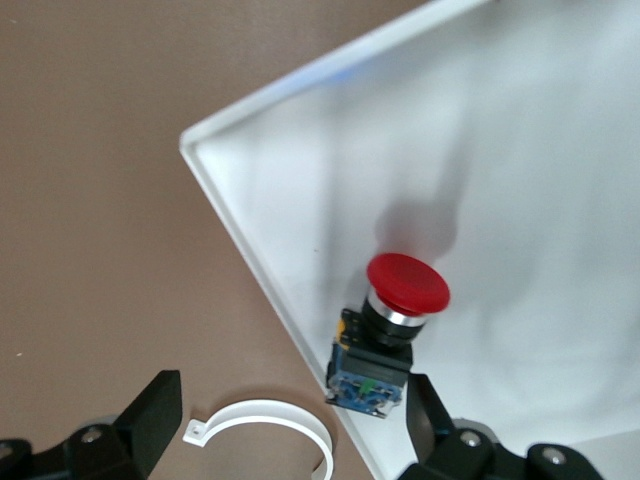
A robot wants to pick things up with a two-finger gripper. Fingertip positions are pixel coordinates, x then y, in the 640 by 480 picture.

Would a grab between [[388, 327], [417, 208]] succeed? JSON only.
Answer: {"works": false, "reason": "finger_hits_object"}

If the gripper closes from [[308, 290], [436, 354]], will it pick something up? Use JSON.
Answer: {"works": true}

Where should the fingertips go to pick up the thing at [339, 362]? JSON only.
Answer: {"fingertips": [[320, 305], [427, 337]]}

